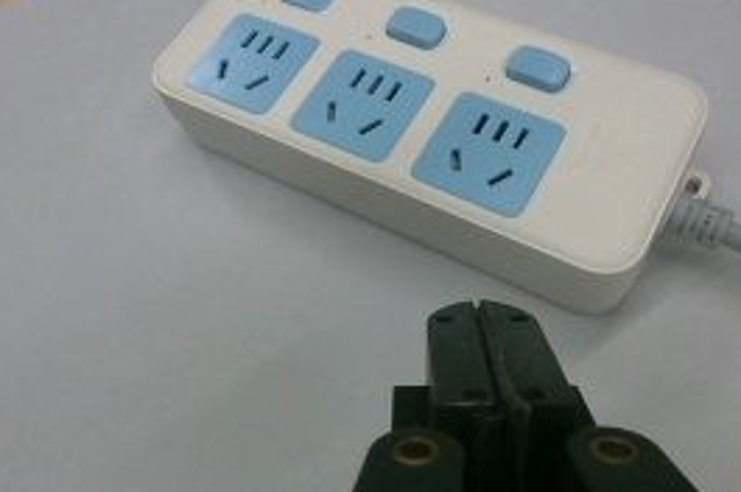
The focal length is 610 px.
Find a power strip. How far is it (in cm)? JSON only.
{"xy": [504, 141], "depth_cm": 17.2}
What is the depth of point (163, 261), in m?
0.20
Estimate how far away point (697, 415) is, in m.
0.17
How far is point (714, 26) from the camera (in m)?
0.22
